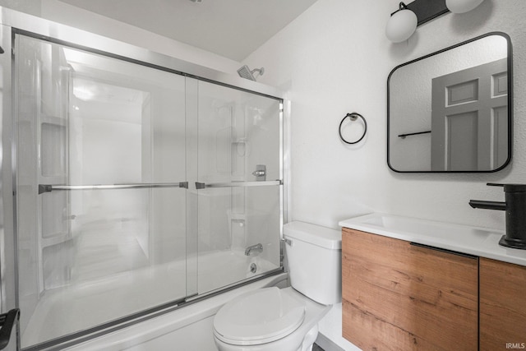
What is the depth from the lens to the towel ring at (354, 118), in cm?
137.5
